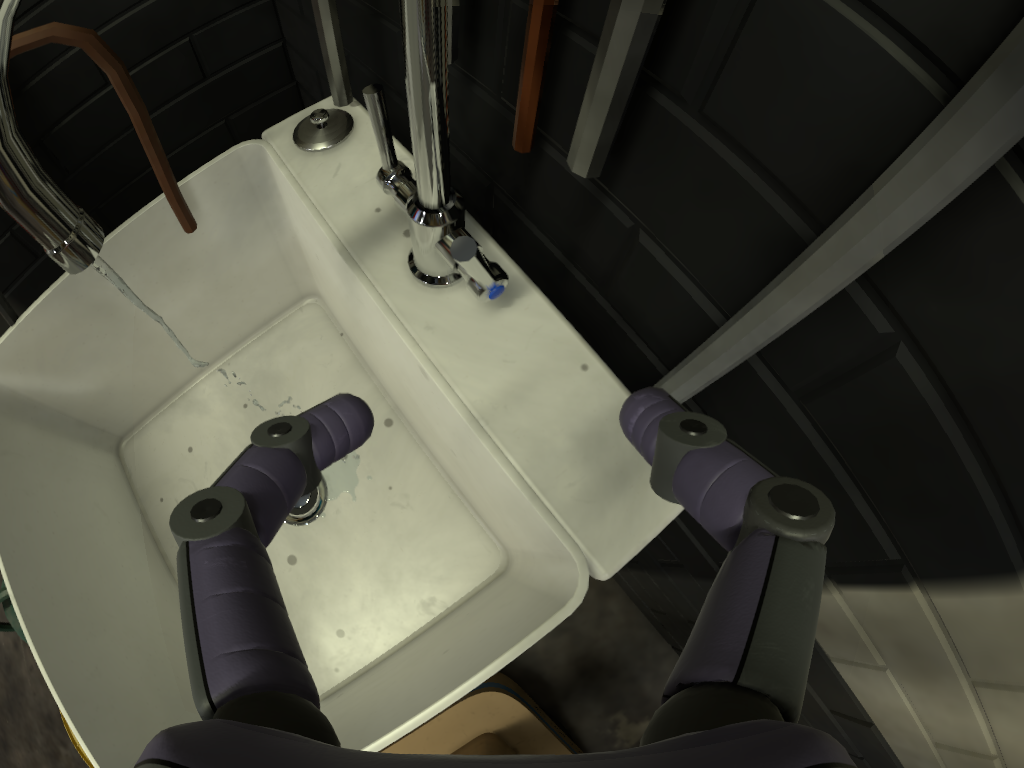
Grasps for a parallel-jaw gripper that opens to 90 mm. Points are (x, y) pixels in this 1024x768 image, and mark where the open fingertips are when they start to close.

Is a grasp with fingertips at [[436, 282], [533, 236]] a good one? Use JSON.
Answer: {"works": false, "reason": "off_balance"}

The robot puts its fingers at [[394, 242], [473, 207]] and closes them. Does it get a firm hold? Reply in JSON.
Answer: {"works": true}

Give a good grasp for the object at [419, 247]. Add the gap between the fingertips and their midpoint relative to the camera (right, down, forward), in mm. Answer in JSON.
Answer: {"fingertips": [[382, 251], [499, 229]], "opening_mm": 88, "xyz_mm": [-52, -105, 340]}

